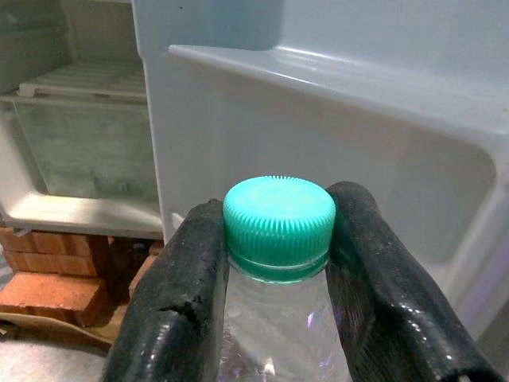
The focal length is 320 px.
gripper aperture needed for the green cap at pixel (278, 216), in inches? Looks like 1.0 inches.
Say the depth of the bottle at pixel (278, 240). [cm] Roughly 7.4 centimetres.
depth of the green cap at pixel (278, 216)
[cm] 7.5 centimetres, roughly.
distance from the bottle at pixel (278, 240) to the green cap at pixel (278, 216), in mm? It's about 6 millimetres.
